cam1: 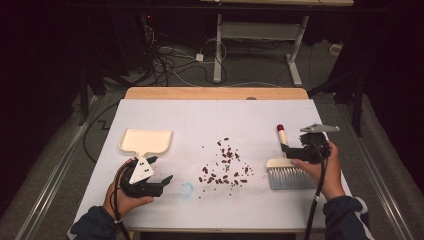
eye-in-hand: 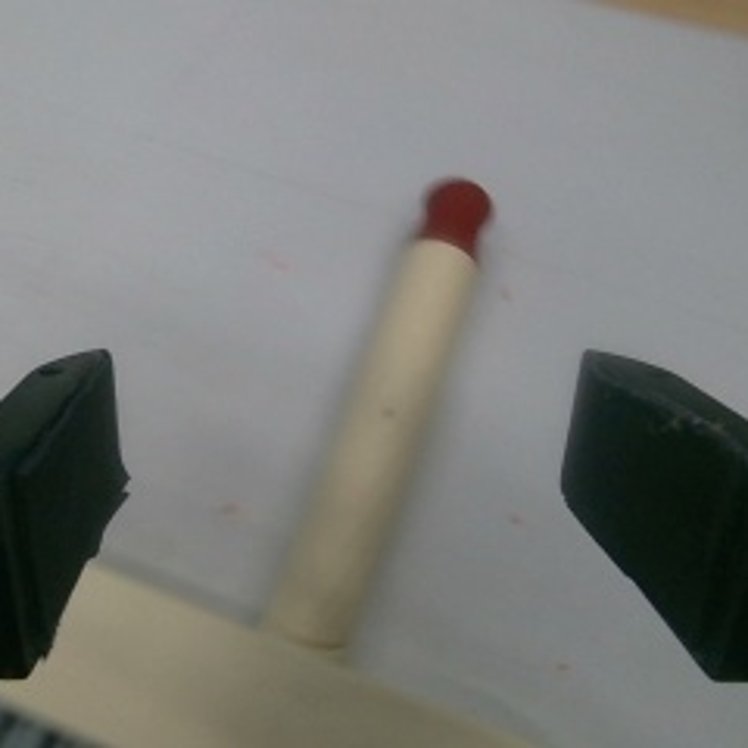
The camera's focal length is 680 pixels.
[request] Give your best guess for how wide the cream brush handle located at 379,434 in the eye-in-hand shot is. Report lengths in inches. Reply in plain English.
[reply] 0.9 inches or so.
